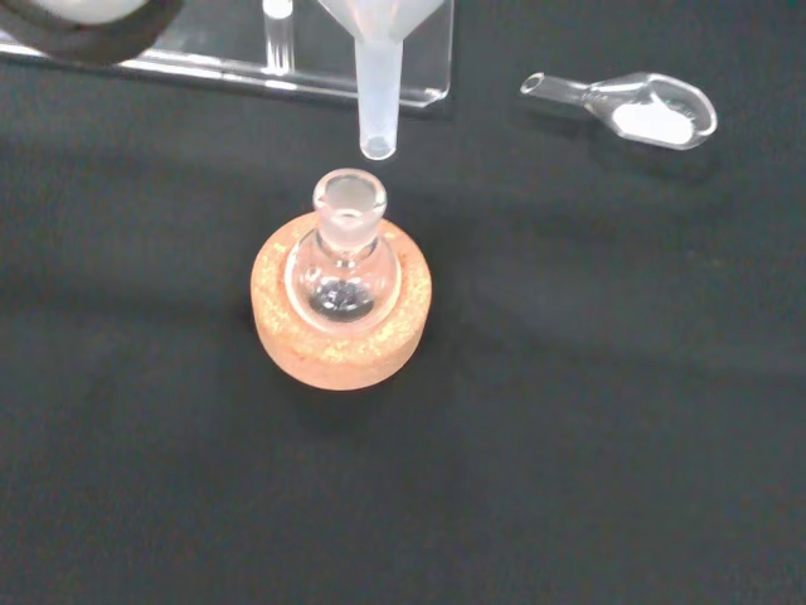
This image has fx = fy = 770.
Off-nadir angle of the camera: 28°
